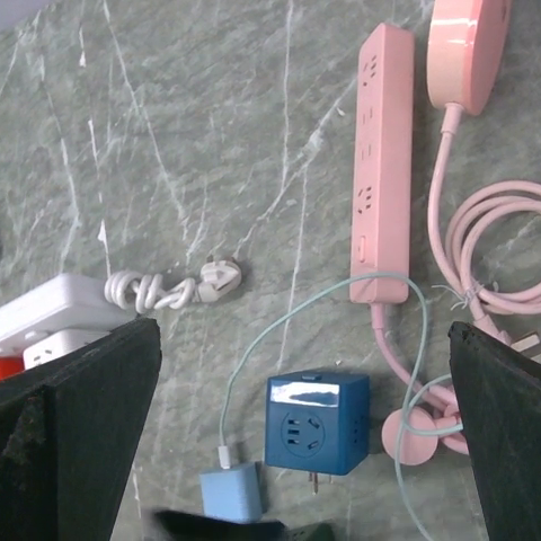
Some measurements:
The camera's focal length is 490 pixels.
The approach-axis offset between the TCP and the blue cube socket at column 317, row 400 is 58 mm.
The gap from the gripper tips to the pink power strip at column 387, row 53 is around 267 mm.
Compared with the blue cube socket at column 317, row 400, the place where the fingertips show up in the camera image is higher.
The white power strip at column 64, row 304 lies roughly 306 mm from the fingertips.
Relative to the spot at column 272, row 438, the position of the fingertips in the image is higher.
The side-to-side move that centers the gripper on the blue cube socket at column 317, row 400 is 3 mm to the right.
